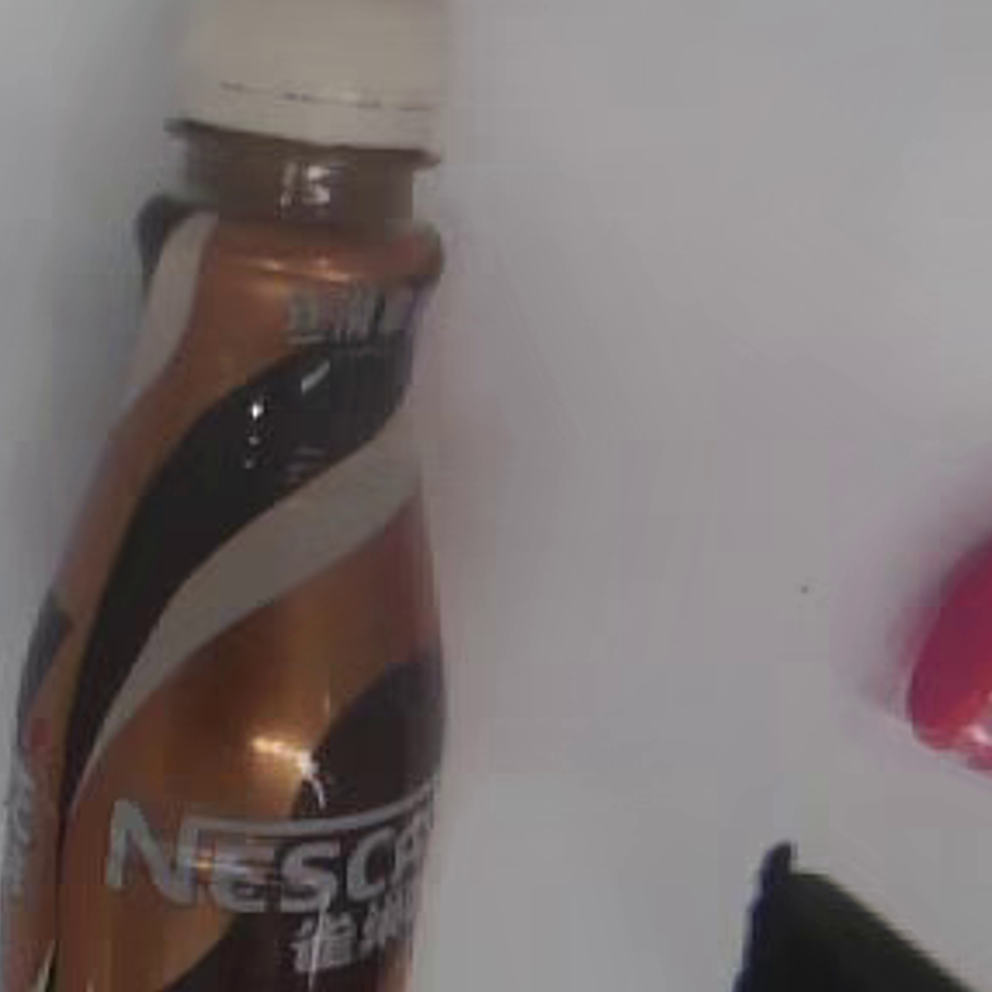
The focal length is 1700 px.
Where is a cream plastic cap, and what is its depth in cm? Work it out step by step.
Position in the image: (300, 53)
Opposite edges: (185, 43), (444, 69)
Span in pixels = √((444 - 185)² + (69 - 43)²) = 260 px
Actual span ≈ 2.9 cm
Depth = focal length × actual span / span in pixels = 1700 × 2.9 / 260 = 19.0 cm
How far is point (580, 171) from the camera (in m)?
0.232
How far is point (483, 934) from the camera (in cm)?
27.7
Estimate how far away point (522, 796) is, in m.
0.267
